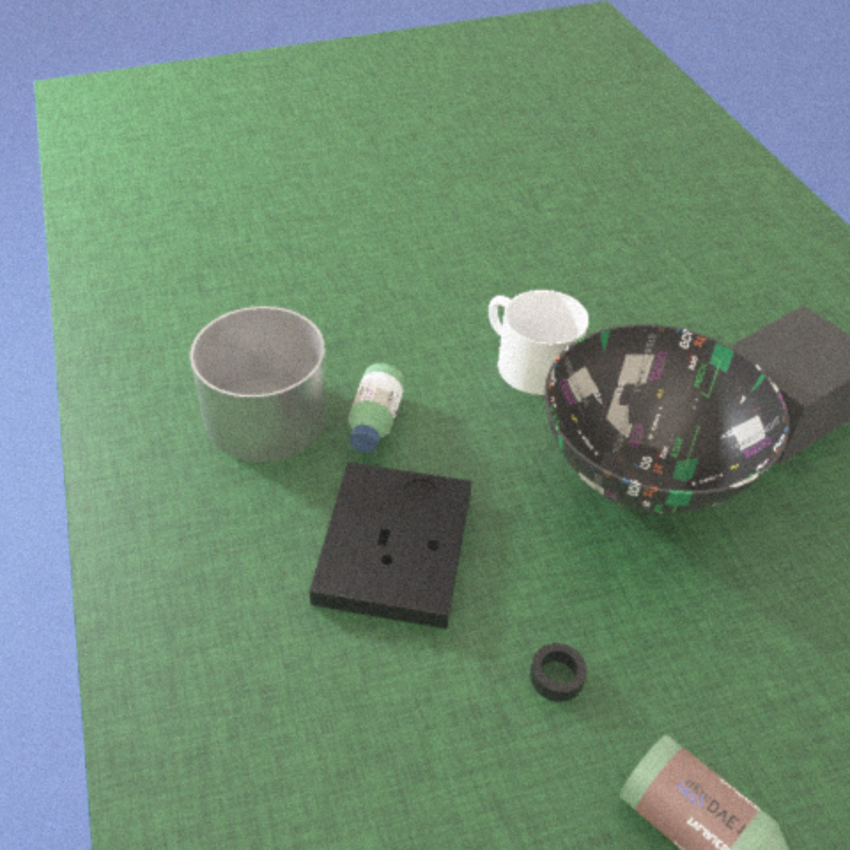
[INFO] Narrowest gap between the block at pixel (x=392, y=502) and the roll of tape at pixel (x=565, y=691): 83 mm
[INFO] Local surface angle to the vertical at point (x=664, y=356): 24°
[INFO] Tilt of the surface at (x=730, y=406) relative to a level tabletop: 60°
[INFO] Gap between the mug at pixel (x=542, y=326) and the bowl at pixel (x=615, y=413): 39 mm
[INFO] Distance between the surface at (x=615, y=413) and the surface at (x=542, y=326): 161 mm
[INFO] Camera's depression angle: 47°
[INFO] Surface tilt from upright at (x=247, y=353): 1°
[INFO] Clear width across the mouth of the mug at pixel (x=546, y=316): 90 mm
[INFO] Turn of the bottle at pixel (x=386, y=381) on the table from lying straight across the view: 78°
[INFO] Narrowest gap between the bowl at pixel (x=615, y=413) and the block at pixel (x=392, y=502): 95 mm
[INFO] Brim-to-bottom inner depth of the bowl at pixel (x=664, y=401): 110 mm
